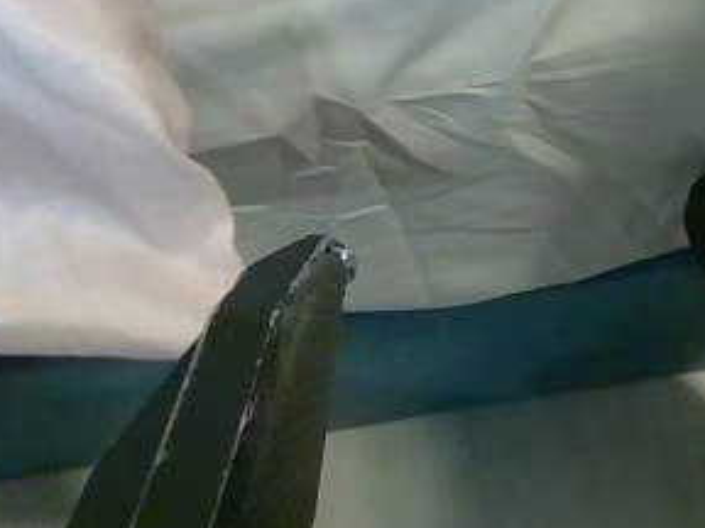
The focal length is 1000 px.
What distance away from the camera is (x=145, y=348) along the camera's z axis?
28.7cm

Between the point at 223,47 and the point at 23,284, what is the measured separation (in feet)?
0.348

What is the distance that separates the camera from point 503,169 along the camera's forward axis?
1.259ft

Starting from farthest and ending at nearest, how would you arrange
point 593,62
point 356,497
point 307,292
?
point 356,497
point 593,62
point 307,292

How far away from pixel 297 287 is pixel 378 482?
0.592m

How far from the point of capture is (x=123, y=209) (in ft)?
0.920

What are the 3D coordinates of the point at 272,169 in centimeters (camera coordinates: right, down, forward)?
(-2.8, -3.5, 37.3)

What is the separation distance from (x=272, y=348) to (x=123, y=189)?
0.198 m

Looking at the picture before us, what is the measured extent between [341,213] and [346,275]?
0.912 ft

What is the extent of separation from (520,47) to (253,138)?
0.099m

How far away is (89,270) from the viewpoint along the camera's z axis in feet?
0.928

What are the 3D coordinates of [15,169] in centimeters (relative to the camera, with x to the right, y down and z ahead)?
(-8.5, -2.5, 27.3)

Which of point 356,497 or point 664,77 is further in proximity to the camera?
point 356,497

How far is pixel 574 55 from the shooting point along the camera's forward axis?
0.337m

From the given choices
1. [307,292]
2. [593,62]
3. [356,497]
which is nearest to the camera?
[307,292]

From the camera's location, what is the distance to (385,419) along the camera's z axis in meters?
0.685

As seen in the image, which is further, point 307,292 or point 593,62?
point 593,62

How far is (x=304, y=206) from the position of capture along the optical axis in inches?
15.66

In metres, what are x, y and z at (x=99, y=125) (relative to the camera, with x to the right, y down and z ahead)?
(-0.064, -0.036, 0.270)

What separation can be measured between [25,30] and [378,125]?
5.04 inches

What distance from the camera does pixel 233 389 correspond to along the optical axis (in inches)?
3.31

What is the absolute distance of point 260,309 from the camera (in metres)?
0.093

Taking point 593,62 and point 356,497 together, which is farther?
point 356,497
